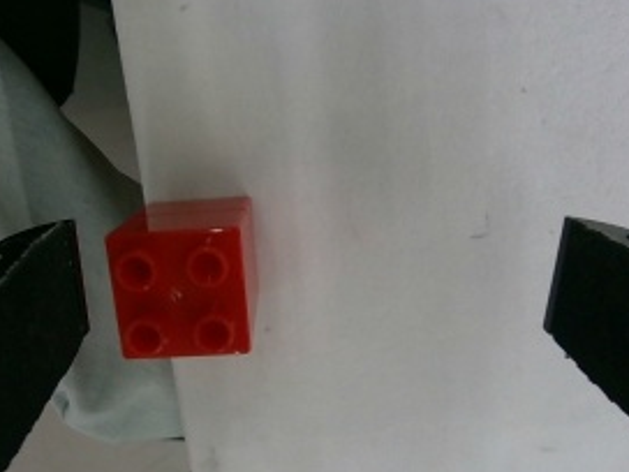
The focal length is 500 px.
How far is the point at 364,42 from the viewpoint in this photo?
14.6cm

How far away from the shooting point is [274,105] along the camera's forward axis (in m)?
0.147

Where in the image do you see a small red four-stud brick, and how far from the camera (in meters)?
(183, 290), 0.116 meters

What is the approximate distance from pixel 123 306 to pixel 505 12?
133mm

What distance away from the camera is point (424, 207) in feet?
0.524

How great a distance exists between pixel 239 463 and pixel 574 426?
11.6cm

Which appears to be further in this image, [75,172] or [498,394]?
[75,172]

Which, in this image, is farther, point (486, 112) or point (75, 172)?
point (75, 172)

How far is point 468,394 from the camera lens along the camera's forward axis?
0.582 ft

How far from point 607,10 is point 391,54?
0.208 feet

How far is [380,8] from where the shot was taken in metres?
0.144

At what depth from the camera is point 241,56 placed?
5.60 inches

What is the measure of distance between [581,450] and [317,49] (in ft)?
0.535

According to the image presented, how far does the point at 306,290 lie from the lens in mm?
161

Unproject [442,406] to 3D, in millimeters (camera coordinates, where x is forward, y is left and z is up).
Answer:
(177, -43, -57)

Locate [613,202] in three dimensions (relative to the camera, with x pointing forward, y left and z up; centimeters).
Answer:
(16.6, -9.2, 1.1)

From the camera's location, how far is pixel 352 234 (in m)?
0.159

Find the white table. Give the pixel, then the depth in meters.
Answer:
(465,116), 0.155 meters
